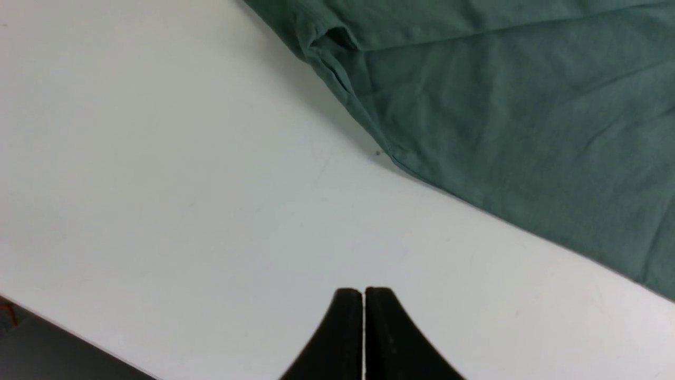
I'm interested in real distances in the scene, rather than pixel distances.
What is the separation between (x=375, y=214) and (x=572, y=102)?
142 millimetres

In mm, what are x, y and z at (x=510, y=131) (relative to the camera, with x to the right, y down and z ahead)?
(102, -42, 299)

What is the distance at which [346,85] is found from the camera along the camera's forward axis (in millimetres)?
286

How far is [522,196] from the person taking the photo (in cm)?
29.4

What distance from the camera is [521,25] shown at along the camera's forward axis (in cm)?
30.3

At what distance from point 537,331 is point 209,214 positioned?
0.698 ft

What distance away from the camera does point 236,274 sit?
295 mm

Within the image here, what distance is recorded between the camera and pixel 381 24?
11.96 inches

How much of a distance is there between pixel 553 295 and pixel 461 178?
0.295 feet

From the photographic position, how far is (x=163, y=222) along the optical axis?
0.298 meters

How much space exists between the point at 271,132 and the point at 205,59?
6.3 cm

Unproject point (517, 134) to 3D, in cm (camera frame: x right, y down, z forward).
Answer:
(10.6, -4.0, 29.9)

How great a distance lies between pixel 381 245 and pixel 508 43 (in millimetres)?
150

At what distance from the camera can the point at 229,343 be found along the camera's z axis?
0.292 metres

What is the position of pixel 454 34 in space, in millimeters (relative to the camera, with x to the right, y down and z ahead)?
(68, -104, 303)

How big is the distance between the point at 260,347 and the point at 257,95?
0.513 ft

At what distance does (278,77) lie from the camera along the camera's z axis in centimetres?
30.4

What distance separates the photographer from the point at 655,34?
304 mm
